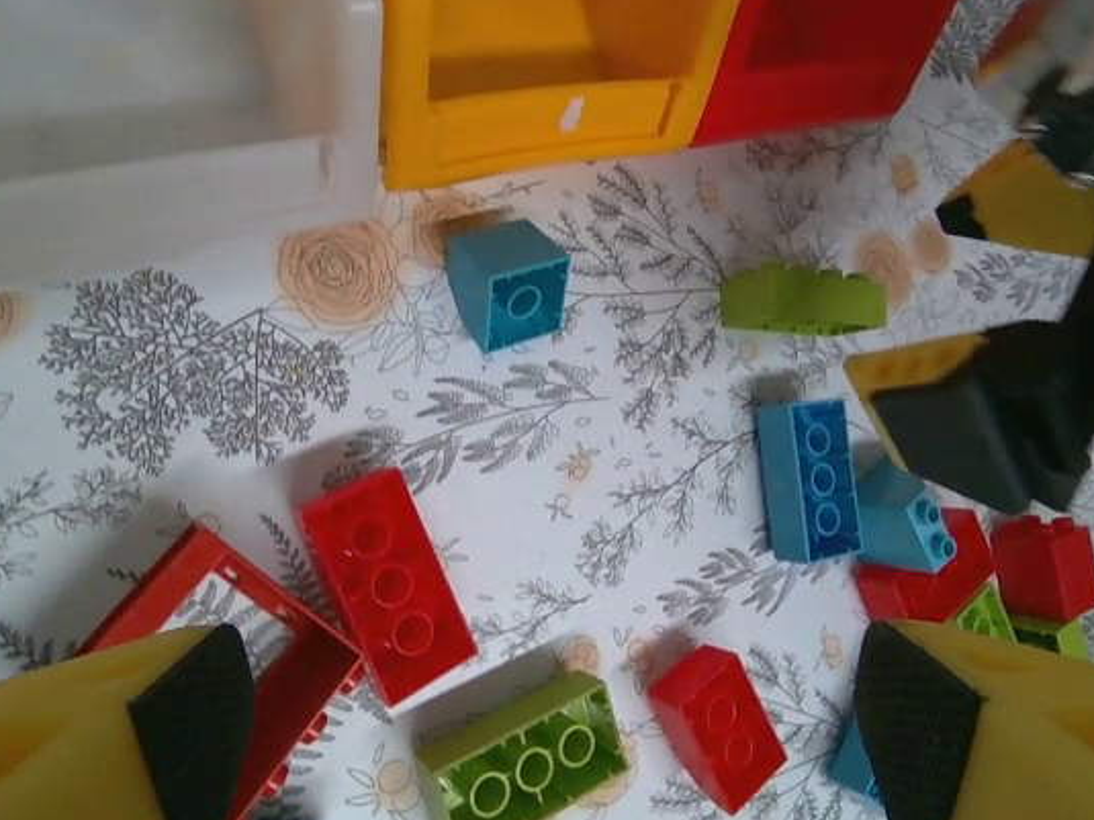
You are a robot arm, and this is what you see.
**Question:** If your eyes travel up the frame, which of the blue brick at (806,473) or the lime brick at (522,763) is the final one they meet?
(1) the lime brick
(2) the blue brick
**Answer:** 2

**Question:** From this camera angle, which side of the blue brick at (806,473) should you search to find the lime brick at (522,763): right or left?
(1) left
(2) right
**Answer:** 1

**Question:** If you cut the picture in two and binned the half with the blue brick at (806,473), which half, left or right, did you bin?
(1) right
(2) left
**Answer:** 1

